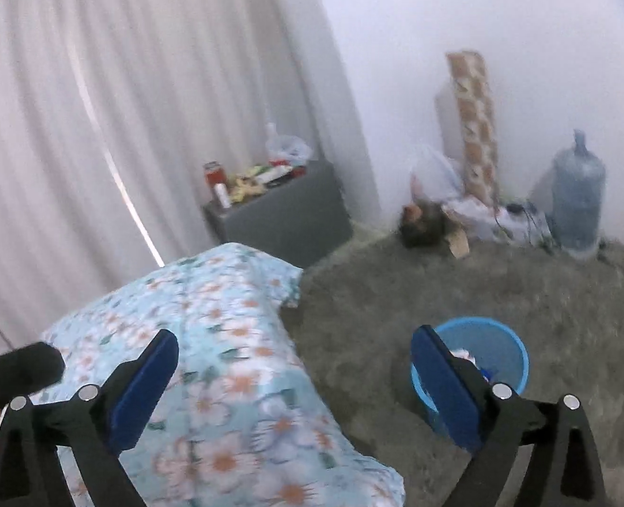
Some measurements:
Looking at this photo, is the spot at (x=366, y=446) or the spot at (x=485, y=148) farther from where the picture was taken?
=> The spot at (x=485, y=148).
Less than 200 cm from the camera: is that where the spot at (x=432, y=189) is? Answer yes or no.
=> yes
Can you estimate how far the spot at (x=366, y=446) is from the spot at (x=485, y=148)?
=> Close to 124.2 cm.
